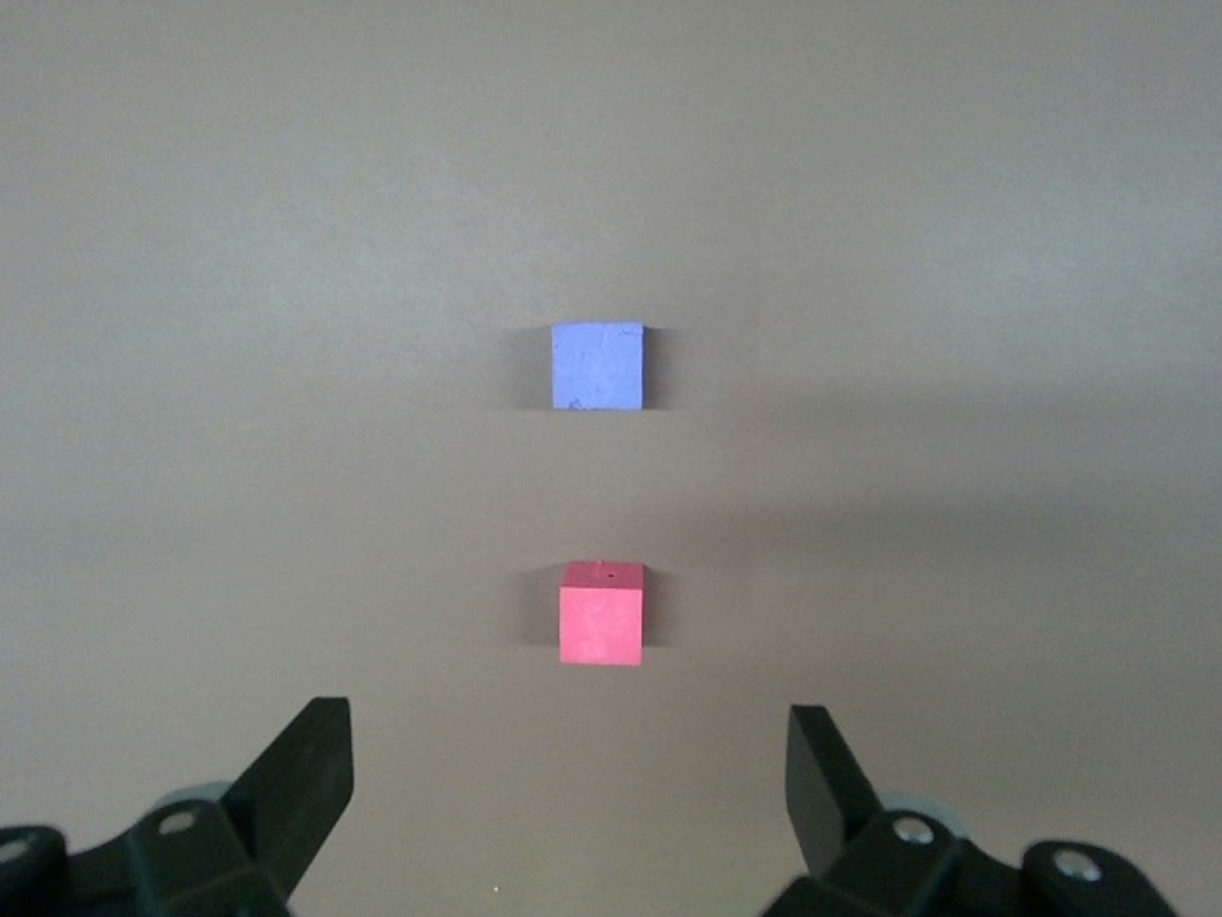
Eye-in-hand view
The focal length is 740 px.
The depth at the purple-blue cube seen at (596,354) is 50.5 cm.
A grasp on the purple-blue cube seen at (596,354) requires a jaw opening of about 6.1 cm.
The span of the pinkish-red cube seen at (600,593) from edge to edge is 6.0 cm.
